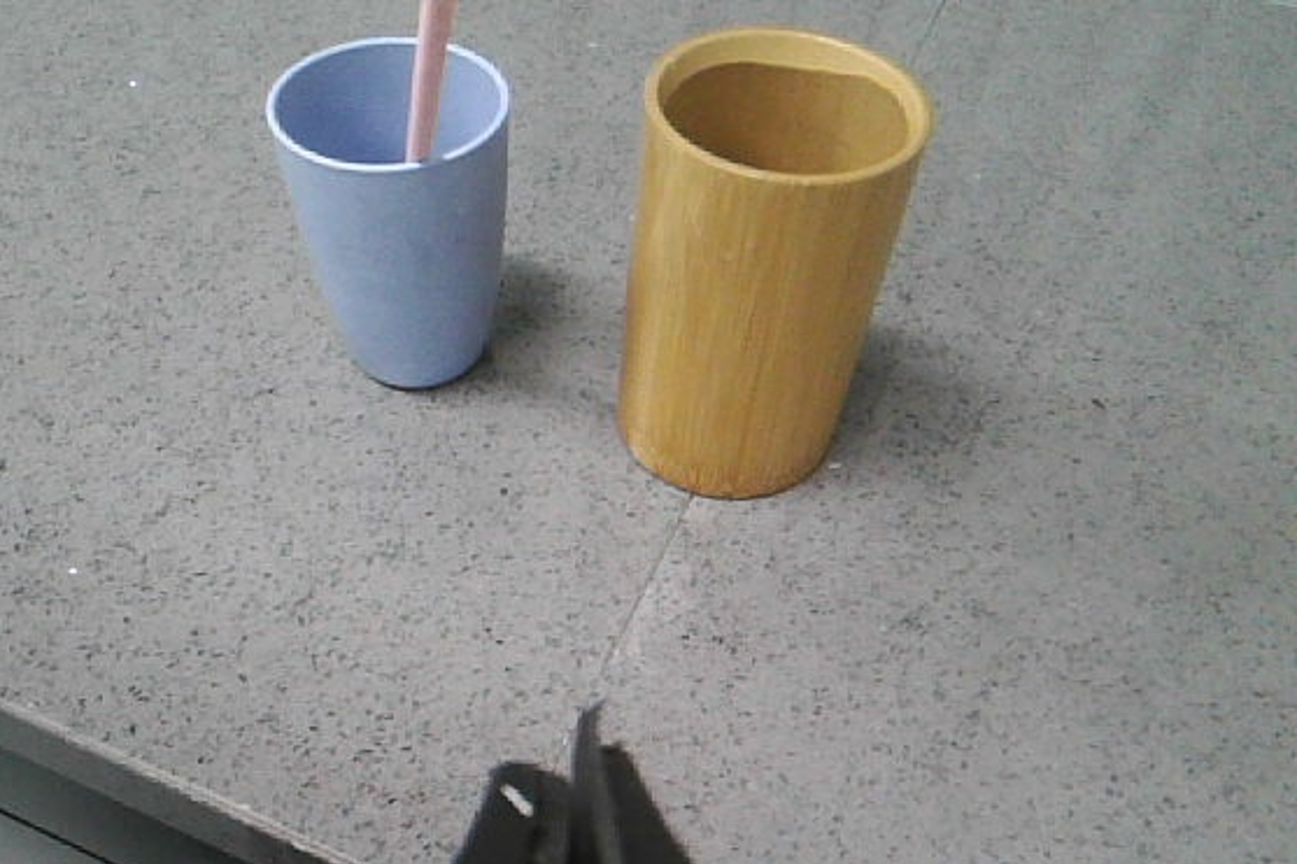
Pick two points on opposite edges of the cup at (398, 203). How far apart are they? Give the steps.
Physical span: about 7.2 cm
Edges: (300, 233), (505, 171)
Apparent span = sqrt((505 - 300)^2 + (233 - 171)^2) = 214 px
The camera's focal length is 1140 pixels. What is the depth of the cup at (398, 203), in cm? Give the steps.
Distance from the camera = focal length * physical span / apparent span = 1140 * 7.2 / 214 = 38.4 cm
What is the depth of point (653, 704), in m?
0.356
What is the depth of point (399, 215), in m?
0.363
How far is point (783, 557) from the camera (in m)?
0.391
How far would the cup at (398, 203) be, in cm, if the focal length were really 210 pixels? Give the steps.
Distance from the camera = focal length * physical span / apparent span = 210 * 7.2 / 214 = 7.1 cm
